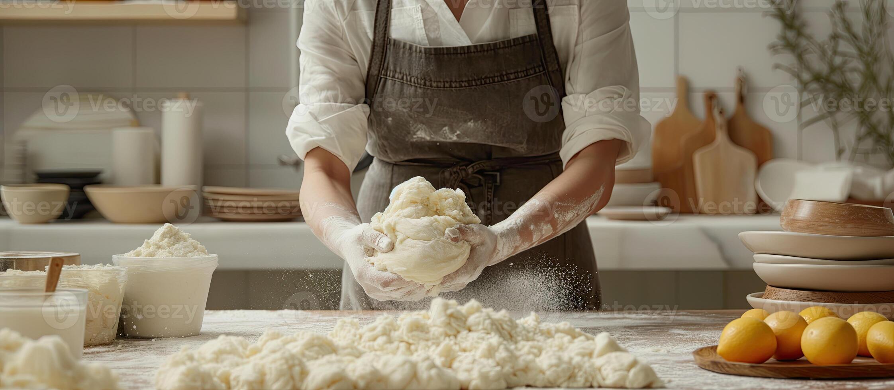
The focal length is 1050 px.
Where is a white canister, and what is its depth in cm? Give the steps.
Location: (181, 142)
Opposite edges: (181, 94), (181, 186)
Size in pixels = 186 - 94 = 92 px
Physical size ~ 23.6 cm
Depth = focal length * physical size / size in pixels = 1050 * 23.6 / 92 = 269.3 cm
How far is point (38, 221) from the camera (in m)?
2.469
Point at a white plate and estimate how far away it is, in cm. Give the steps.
Location: (635, 212)
Opposite edges: (599, 212), (669, 213)
Size in pixels = sqrt((669 - 599)**2 + (213 - 212)**2) = 70 px
Physical size ~ 16.8 cm
Depth = focal length * physical size / size in pixels = 1050 * 16.8 / 70 = 252.0 cm
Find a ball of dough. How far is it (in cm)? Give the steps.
Location: (423, 232)
Opposite edges: (411, 280), (433, 186)
Size in pixels = sqrt((433 - 411)**2 + (280 - 186)**2) = 97 px
Physical size ~ 14.0 cm
Depth = focal length * physical size / size in pixels = 1050 * 14.0 / 97 = 151.5 cm
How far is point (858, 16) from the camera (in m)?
2.825
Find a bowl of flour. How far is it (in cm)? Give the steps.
Location: (165, 285)
Opposite edges: (149, 337), (182, 231)
Size in pixels = sqrt((182 - 149)**2 + (337 - 231)**2) = 111 px
Physical size ~ 16.4 cm
Depth = focal length * physical size / size in pixels = 1050 * 16.4 / 111 = 155.1 cm
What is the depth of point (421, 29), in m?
1.840
